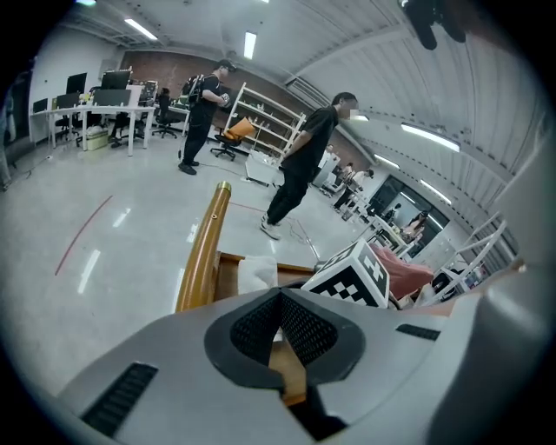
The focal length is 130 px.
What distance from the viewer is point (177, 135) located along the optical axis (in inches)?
108.08

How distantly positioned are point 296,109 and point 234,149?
2.378m

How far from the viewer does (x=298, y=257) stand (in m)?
1.423

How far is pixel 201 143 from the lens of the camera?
1.557 meters

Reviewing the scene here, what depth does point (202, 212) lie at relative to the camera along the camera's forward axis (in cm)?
125.8

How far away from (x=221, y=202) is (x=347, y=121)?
5389mm

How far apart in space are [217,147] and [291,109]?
2598 mm

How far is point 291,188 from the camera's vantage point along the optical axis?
1.215 meters

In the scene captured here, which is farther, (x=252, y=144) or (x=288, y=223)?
(x=252, y=144)

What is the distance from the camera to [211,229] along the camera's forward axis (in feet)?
0.504

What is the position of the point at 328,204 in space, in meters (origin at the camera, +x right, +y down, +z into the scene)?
(1.575, -0.560, 3.781)

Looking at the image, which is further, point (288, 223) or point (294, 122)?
point (294, 122)

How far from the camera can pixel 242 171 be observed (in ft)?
8.474

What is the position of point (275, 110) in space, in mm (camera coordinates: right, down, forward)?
(-19, -3482, 3336)

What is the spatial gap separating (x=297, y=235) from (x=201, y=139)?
1899 mm

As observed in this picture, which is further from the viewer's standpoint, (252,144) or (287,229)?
(252,144)

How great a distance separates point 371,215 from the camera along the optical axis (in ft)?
15.010

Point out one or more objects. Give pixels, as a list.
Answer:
- cloth [257,274]
